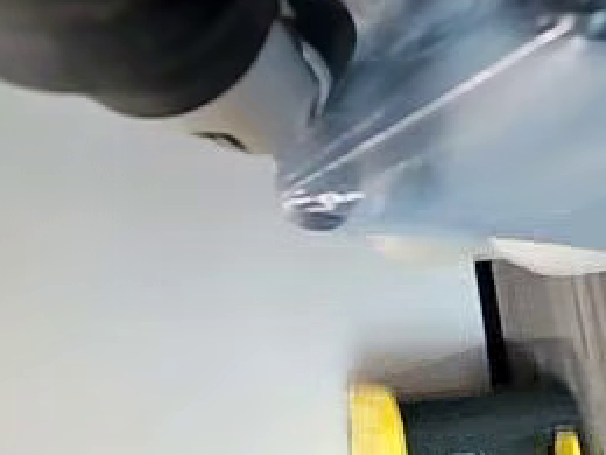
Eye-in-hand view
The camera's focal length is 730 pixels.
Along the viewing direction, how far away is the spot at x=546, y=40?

0.166 meters

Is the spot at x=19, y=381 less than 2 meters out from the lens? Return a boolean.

True

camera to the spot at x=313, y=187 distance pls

0.135 meters

